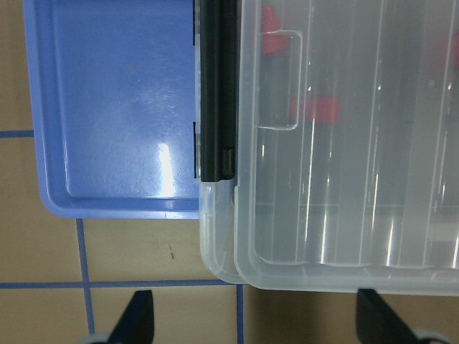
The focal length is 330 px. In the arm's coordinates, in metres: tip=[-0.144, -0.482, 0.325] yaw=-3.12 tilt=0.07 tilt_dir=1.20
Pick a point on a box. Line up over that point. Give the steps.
Box: at (216, 229)
Going straight down, the gripper lands at: (248, 203)
Error right in the picture ≈ -0.032 m
Error up in the picture ≈ -0.024 m
Picture right, in the arm's axes = (cos(yaw), sin(yaw)) = (cos(-3.12), sin(-3.12)) = (-1.000, -0.022)
Picture up, in the arm's axes = (-sin(yaw), cos(yaw)) = (0.022, -1.000)
Move = error right · picture right + error up · picture up = -0.032 · (-1.000, -0.022) + (-0.024) · (0.022, -1.000) = (0.031, 0.025) m
Target = tip + move = (-0.144, -0.482) + (0.031, 0.025) = (-0.113, -0.457) m
Length of the move = √(0.031² + 0.025²) = 0.040 m
Lined up to begin with (within 0.02 m)? 0.040 ≥ 0.02, so no
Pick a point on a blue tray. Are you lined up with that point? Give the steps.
Blue tray: at (107, 108)
Going straight down, the gripper lands at: (248, 203)
Error right in the picture ≈ -0.194 m
Error up in the picture ≈ 0.098 m
Picture right, in the arm's axes = (cos(yaw), sin(yaw)) = (cos(-3.12), sin(-3.12)) = (-1.000, -0.022)
Picture up, in the arm's axes = (-sin(yaw), cos(yaw)) = (0.022, -1.000)
Move = error right · picture right + error up · picture up = -0.194 · (-1.000, -0.022) + 0.098 · (0.022, -1.000) = (0.196, -0.094) m
Target = tip + move = (-0.144, -0.482) + (0.196, -0.094) = (0.052, -0.576) m
Length of the move = √(0.196² + (-0.094)²) = 0.217 m
Lined up (within 0.02 m)? 0.217 ≥ 0.02, so no
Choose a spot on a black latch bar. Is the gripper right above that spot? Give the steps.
Black latch bar: at (216, 86)
Going straight down, the gripper lands at: (248, 203)
Error right in the picture ≈ -0.028 m
Error up in the picture ≈ 0.111 m
Picture right, in the arm's axes = (cos(yaw), sin(yaw)) = (cos(-3.12), sin(-3.12)) = (-1.000, -0.022)
Picture up, in the arm's axes = (-sin(yaw), cos(yaw)) = (0.022, -1.000)
Move = error right · picture right + error up · picture up = -0.028 · (-1.000, -0.022) + 0.111 · (0.022, -1.000) = (0.030, -0.110) m
Target = tip + move = (-0.144, -0.482) + (0.030, -0.110) = (-0.114, -0.592) m
Length of the move = √(0.030² + (-0.110)²) = 0.114 m
Lined up (within 0.02 m)? 0.114 ≥ 0.02, so no
